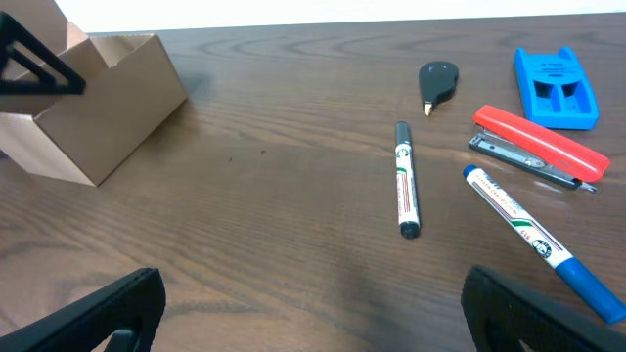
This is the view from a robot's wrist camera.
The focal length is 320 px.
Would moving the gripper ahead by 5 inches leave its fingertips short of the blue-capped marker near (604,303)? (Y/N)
N

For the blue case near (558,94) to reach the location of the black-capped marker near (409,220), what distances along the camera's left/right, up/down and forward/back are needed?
6.5 inches left, 4.5 inches down, 2.4 inches back

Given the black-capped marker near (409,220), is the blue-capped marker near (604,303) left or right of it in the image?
Right

